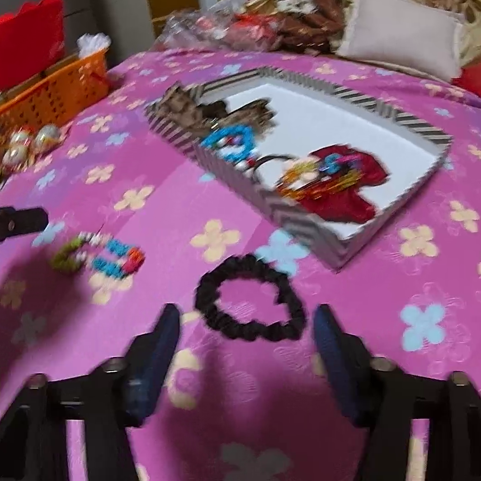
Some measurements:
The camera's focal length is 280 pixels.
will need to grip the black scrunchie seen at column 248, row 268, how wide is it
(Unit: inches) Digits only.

2.6

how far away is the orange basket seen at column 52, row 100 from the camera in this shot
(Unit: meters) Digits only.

0.428

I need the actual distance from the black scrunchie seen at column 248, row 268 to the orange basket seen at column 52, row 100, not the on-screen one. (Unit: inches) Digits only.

22.0

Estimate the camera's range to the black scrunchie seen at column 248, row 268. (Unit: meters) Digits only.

0.188

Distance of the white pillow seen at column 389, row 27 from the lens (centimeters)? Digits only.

59.9

